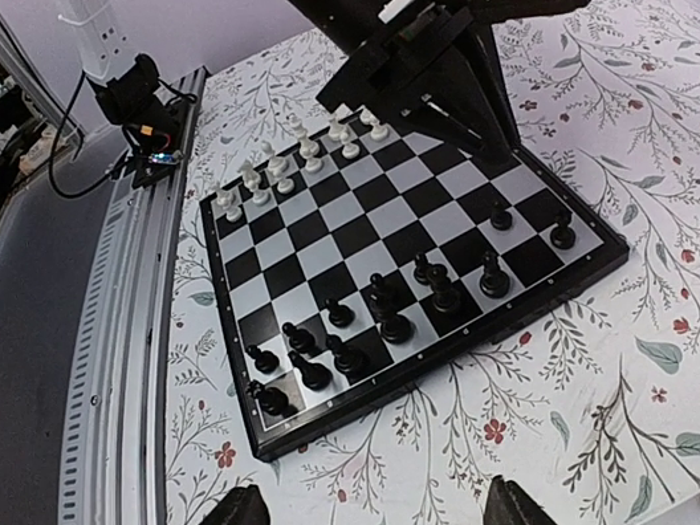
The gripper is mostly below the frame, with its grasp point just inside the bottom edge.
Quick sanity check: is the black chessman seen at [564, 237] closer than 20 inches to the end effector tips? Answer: Yep.
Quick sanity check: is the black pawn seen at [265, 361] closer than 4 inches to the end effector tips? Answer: Nope.
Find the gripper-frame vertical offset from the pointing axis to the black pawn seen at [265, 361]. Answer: 3.7 inches down.
